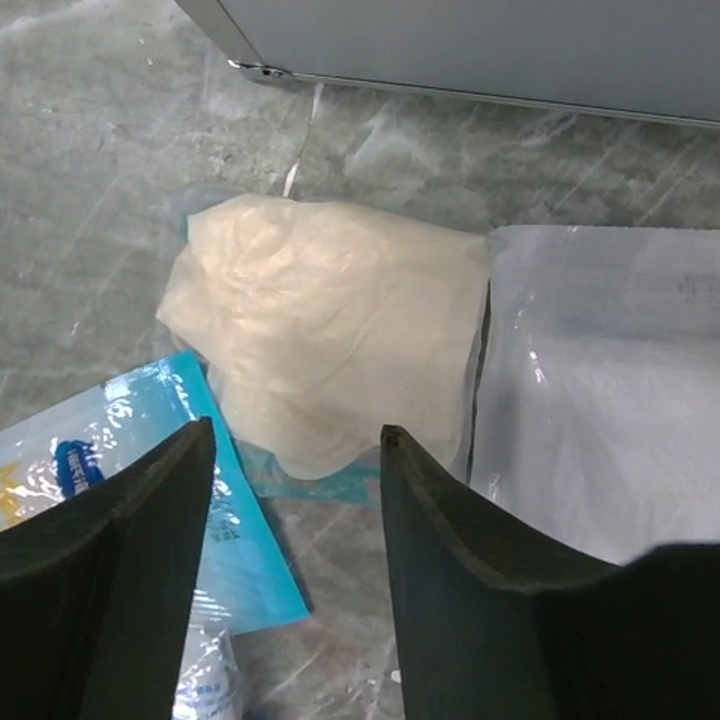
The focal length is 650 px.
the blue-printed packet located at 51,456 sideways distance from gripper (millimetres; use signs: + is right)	-75
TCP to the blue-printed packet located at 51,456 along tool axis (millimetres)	21
